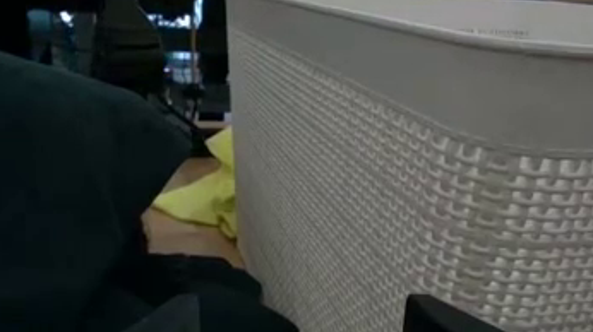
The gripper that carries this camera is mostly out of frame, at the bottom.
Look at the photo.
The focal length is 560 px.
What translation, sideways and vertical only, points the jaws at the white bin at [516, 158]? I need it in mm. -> Right 54 mm, then up 24 mm.
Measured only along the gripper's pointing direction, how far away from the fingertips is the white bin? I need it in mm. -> ~34 mm.
